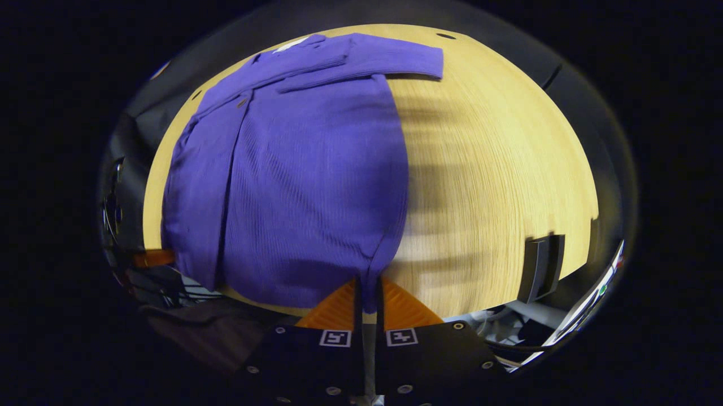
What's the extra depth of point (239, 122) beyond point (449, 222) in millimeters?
33
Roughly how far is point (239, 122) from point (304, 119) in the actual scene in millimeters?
99
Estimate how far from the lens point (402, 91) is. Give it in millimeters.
154
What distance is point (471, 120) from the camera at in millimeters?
140
